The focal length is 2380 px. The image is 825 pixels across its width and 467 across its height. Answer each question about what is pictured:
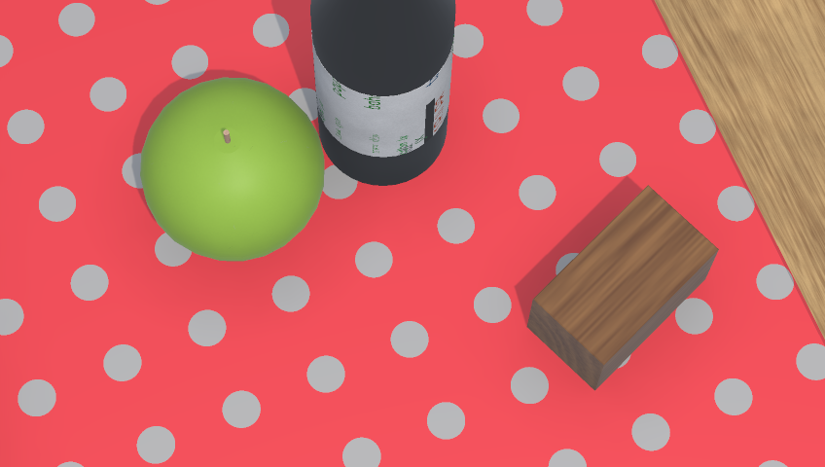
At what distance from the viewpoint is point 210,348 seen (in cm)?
107.9

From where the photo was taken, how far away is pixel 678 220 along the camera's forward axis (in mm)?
1051

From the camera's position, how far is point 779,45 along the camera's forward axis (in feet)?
6.84

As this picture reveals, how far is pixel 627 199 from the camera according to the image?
1.10 m

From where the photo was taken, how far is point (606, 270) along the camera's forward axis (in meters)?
1.04

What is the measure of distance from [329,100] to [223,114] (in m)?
0.05

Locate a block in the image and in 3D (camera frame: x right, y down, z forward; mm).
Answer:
(621, 287), at (91, 24, 1041)

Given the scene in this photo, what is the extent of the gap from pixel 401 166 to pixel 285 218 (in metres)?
0.07

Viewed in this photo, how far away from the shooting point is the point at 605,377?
3.511ft

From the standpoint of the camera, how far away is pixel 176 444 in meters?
1.06

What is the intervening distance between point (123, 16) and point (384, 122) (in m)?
0.17

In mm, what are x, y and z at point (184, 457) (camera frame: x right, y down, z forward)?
(-102, 100, 1063)

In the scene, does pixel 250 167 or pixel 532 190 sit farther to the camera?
pixel 532 190

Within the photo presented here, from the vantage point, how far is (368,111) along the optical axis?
1012 millimetres

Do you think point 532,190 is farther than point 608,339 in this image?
Yes

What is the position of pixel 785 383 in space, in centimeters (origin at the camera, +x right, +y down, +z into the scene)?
(16.9, 6.8, 107.7)

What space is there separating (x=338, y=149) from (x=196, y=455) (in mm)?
152
